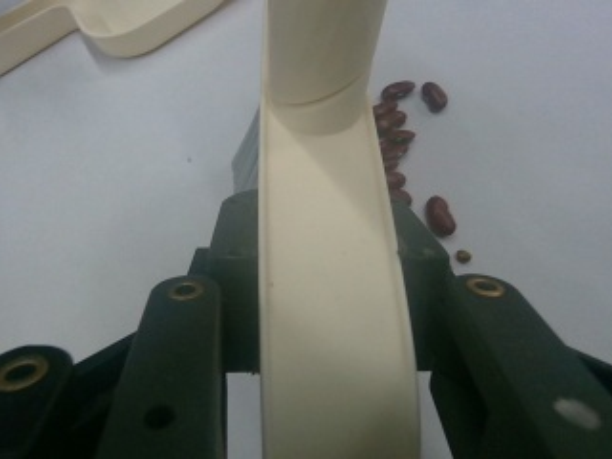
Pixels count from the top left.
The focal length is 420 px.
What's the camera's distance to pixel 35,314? 18.0 cm.
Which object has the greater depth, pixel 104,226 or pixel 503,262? Pixel 104,226.
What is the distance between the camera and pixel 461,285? 7.5 cm.
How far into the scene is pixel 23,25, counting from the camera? 26.0 cm.
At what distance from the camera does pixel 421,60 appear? 20.6 cm.
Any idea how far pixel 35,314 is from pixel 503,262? 19.7 cm.
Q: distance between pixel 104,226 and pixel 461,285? 17.5 cm.
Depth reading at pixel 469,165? 17.4 cm.
